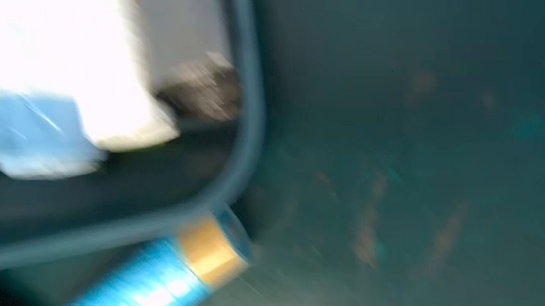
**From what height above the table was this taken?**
About 8.8 in

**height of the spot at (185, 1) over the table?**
About 3.4 in

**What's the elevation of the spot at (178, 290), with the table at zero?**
About 1.5 in

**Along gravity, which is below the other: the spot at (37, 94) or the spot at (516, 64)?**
The spot at (516, 64)

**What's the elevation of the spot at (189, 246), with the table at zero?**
About 1.6 in

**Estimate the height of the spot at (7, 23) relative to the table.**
About 3.2 in

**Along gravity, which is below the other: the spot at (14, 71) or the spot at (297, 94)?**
The spot at (297, 94)

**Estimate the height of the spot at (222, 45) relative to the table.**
About 3.4 in

